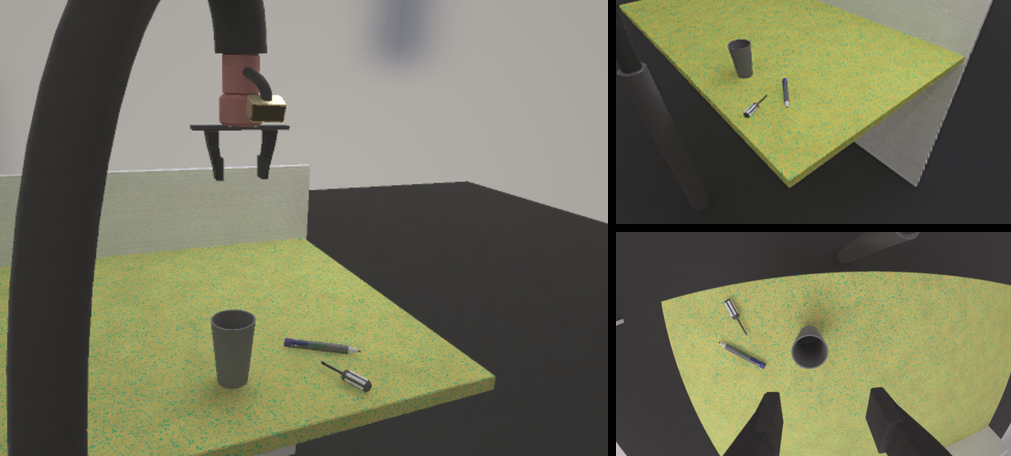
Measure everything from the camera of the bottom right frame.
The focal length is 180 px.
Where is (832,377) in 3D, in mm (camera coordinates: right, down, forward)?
(51, 94, 508)

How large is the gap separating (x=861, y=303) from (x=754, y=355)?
12.17 inches

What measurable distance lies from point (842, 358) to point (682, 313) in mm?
470

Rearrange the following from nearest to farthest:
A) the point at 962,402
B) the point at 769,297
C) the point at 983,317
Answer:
1. the point at 769,297
2. the point at 983,317
3. the point at 962,402

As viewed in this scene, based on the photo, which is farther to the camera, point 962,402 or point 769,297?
point 962,402

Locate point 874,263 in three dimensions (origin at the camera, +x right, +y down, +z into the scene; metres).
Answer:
(0.426, -0.564, 1.160)

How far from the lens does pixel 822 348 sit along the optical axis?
40.4 centimetres

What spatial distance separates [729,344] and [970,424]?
1.144 meters

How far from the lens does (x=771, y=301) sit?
43.3 cm

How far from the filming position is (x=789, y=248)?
1.114m

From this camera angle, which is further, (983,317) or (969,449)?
(969,449)

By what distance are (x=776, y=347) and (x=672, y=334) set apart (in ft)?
1.113

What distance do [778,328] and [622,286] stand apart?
201.6 cm

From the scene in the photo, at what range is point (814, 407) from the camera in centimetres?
54.2

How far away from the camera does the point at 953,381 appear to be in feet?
1.780

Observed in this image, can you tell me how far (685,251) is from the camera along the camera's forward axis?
41.70 inches

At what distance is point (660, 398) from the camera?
1.510 meters

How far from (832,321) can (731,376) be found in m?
0.327

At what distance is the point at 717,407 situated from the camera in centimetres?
53.9

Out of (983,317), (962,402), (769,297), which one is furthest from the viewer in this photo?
(962,402)

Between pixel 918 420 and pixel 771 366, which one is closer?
pixel 771 366

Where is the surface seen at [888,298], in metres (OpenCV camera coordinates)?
(0.193, -0.115, 0.439)

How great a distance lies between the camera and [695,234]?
1022 millimetres
